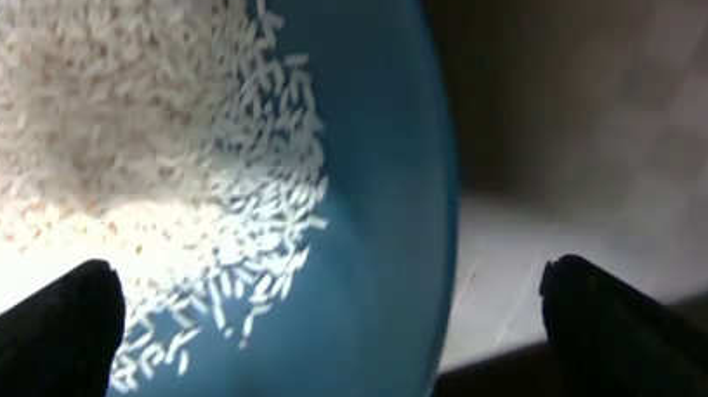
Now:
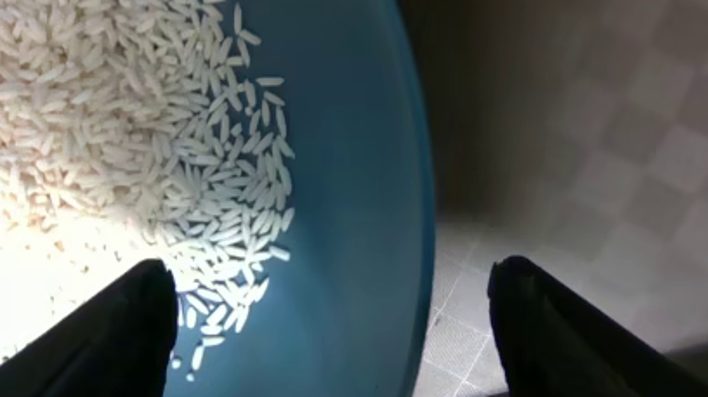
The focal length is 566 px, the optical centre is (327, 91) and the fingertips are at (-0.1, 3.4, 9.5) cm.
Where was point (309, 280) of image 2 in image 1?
[348, 246]
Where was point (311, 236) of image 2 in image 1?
[348, 203]
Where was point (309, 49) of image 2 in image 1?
[330, 25]
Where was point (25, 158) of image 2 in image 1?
[76, 148]
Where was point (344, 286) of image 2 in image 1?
[381, 250]
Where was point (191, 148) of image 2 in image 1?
[227, 128]
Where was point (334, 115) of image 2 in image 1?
[357, 85]
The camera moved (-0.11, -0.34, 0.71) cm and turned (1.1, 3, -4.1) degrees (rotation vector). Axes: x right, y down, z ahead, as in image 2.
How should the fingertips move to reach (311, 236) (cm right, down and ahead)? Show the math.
Same point in image 1: (348, 203)
Lens distortion: small
Without the rotation = (348, 203) rotated by (-1.1, -3, 4.1) degrees = (310, 214)
Disparity in y = 214 − 236 = -22 px
Pixels from centre = 214 − 91 = 123 px
Depth = (focal length × move down − pixels from centre × move ahead) ÷ disparity = (566 × (-0.34) − 123 × 0.71) ÷ (-22) = (-192.44 − 87.33) ÷ (-22) = -279.77 ÷ (-22) = 12.7 cm
Right of the camera = (x − centre x) × depth ÷ focal length = (311 − 327) × 12.7 ÷ 566 = -0.4 cm
Down from the camera = (y − centre y) × depth ÷ focal length = (236 − 91) × 12.7 ÷ 566 = 3.3 cm
Offset = (right, down, depth) − fingertips = (-0.4, 3.3, 12.7) − (-0.1, 3.4, 9.5) = (-0.3, -0.1, 3.2) cm
If I closed now, would that point be between the fingertips? no
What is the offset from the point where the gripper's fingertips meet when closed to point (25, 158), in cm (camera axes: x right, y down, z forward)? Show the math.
Same point in image 1: (76, 148)
Lens distortion: small
Without the rotation = (76, 148) rotated by (-1.1, -3, 4.1) degrees = (35, 141)
Disparity in y = 141 − 158 = -17 px
Pixels from centre = 141 − 91 = 50 px
Depth = (focal length × move down − pixels from centre × move ahead) ÷ disparity = (566 × (-0.34) − 50 × 0.71) ÷ (-17) = (-192.44 − 35.5) ÷ (-17) = -227.94 ÷ (-17) = 13.4 cm
Right of the camera = (x − centre x) × depth ÷ focal length = (25 − 327) × 13.4 ÷ 566 = -7.1 cm
Down from the camera = (y − centre y) × depth ÷ focal length = (158 − 91) × 13.4 ÷ 566 = 1.6 cm
Offset = (right, down, depth) − fingertips = (-7.1, 1.6, 13.4) − (-0.1, 3.4, 9.5) = (-7.0, -1.8, 3.9) cm
If I closed now, would that point be between the fingertips? no
